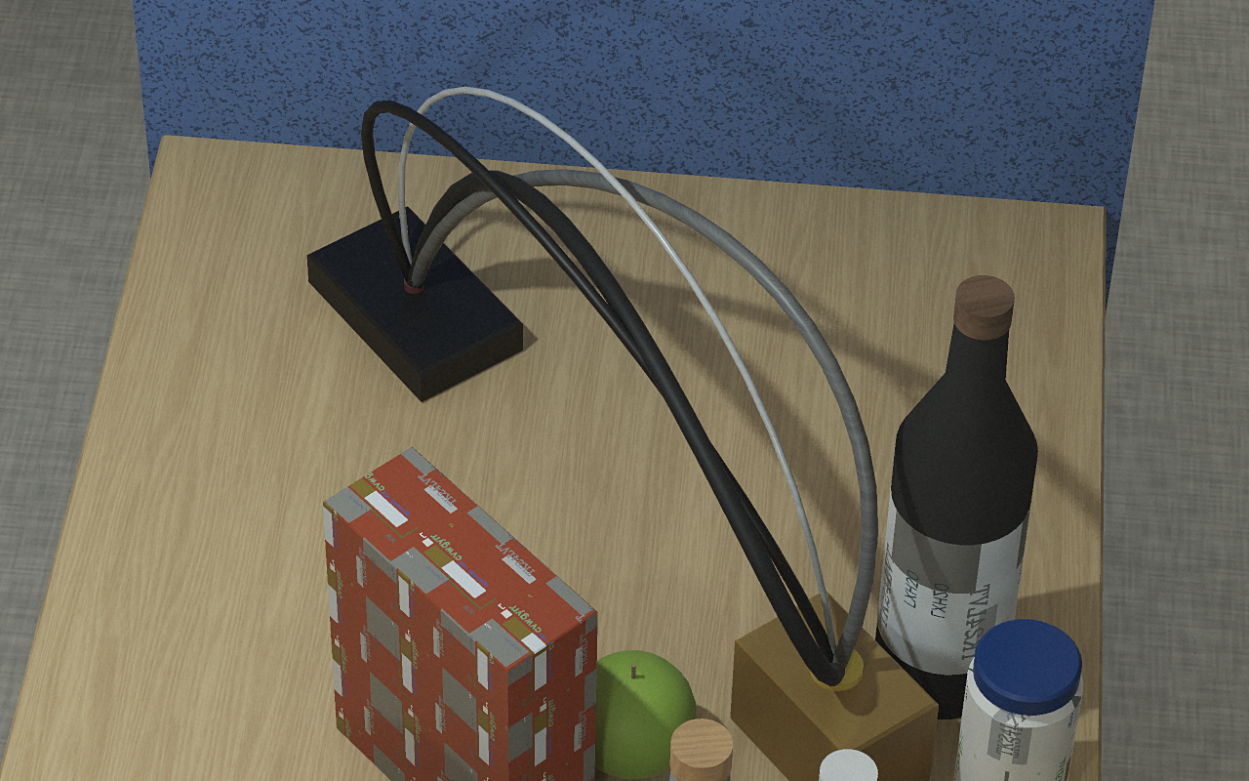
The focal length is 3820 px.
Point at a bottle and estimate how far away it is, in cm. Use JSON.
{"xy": [958, 505], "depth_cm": 201.6}
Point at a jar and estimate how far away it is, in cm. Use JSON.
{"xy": [1021, 705], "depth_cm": 201.7}
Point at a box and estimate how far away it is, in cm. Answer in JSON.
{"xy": [453, 637], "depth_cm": 195.3}
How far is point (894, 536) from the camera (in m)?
2.071
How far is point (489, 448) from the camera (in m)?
2.283
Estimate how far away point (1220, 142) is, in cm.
339.4
